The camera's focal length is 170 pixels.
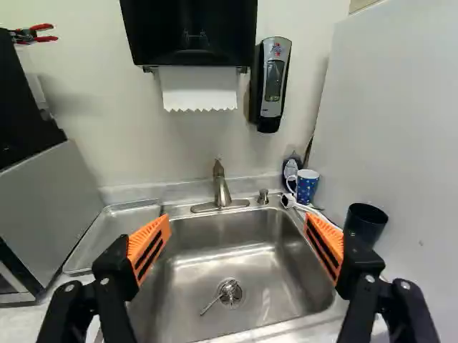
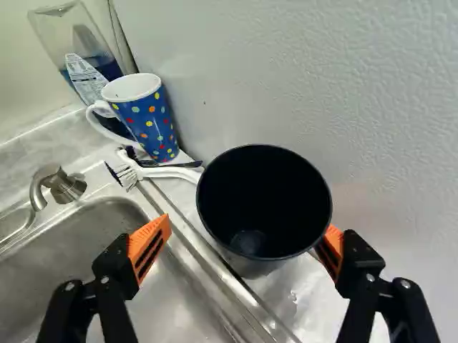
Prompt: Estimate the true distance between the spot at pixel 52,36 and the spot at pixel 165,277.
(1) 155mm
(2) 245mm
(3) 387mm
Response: 3

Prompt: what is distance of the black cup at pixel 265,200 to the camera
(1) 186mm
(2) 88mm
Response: 1

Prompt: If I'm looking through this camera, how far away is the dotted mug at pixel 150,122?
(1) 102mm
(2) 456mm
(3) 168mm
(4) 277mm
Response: 4

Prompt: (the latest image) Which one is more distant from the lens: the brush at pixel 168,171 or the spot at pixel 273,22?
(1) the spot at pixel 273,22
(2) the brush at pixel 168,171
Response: 2

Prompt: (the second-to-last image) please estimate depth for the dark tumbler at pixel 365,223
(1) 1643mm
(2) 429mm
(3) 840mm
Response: 2

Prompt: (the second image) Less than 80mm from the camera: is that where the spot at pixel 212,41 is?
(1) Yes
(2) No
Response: 2

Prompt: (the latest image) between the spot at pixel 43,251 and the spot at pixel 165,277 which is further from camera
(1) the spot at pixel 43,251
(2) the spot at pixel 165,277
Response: 1

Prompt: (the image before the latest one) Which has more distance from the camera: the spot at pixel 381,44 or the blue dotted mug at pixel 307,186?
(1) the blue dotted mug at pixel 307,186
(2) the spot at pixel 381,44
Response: 1

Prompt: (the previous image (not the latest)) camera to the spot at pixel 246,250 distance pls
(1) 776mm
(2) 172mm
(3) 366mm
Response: 1

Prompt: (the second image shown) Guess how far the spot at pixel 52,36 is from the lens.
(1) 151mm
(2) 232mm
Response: 2

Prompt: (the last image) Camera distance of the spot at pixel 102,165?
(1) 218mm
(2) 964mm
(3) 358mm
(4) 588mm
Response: 3

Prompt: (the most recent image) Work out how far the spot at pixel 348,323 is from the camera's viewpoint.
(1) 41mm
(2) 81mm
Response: 2

